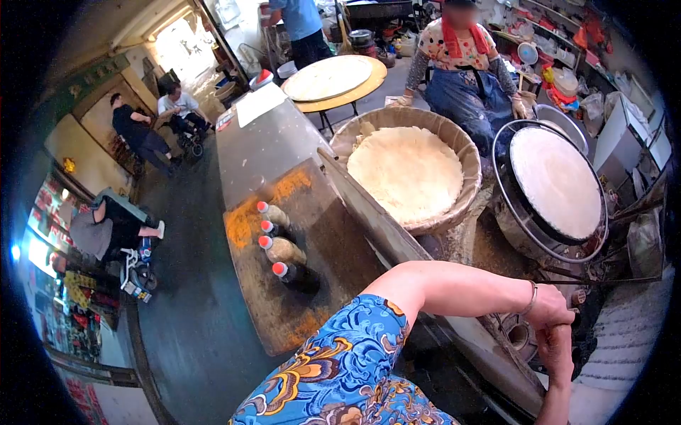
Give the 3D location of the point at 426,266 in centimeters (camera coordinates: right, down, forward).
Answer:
(10.6, 7.3, 28.0)

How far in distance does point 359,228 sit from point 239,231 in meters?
0.446

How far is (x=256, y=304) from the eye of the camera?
0.599m

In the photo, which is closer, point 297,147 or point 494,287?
point 494,287

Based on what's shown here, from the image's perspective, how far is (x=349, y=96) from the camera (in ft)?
3.677

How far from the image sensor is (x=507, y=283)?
0.258 m

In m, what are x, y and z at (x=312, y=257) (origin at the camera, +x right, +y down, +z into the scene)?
(-0.108, 0.133, 0.634)

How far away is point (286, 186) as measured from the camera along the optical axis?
2.557 feet

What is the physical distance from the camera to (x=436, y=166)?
106.3 cm

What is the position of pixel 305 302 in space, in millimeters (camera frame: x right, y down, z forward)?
(-126, 257, 582)

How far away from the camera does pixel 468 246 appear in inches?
43.94

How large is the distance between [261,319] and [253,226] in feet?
1.078

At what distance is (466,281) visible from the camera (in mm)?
256

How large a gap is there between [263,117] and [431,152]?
38.85 inches

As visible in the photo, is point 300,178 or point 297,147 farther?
point 297,147

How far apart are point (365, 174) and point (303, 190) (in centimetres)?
45.6

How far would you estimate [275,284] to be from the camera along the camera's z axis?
622mm

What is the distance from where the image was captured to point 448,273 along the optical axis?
266 mm

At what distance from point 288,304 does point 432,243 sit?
92.4 centimetres

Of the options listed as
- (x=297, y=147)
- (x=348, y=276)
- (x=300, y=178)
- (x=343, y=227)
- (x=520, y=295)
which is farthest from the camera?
(x=297, y=147)

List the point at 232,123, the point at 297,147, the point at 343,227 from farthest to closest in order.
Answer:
the point at 232,123
the point at 297,147
the point at 343,227

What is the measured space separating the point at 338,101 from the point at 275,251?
96.4 centimetres

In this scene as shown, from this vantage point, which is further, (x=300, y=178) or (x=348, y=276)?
(x=300, y=178)
